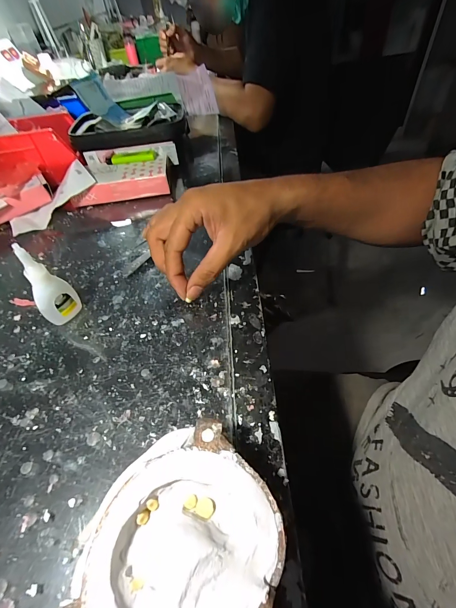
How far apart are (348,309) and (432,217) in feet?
3.524

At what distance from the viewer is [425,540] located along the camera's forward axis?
20.0cm

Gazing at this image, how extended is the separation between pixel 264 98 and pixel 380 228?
18.63 inches

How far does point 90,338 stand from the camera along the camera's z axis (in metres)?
0.275

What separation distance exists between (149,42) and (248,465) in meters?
1.662

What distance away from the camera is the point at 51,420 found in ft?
0.736

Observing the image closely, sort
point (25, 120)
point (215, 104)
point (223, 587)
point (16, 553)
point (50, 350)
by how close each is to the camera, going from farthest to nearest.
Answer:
point (215, 104) → point (25, 120) → point (50, 350) → point (16, 553) → point (223, 587)

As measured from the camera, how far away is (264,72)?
1.111 metres

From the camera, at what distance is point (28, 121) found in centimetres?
49.8

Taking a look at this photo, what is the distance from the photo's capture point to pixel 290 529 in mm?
167

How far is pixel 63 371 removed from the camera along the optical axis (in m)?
0.254

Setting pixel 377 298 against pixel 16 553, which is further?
pixel 377 298

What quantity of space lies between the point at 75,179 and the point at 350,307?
1.213 meters

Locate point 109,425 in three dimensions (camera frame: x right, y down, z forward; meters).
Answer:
(-0.089, 0.091, 0.217)

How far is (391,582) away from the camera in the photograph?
0.226 meters

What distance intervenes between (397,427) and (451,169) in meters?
0.261

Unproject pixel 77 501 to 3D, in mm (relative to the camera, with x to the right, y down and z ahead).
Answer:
(-97, 127, 186)

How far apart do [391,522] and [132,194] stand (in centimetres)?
48.9

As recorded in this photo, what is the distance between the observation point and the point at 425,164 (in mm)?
319

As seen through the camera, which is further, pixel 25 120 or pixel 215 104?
pixel 215 104

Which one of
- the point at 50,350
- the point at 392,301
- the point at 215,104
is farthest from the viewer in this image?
the point at 392,301

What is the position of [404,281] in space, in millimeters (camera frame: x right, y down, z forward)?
(764, -97, 1252)
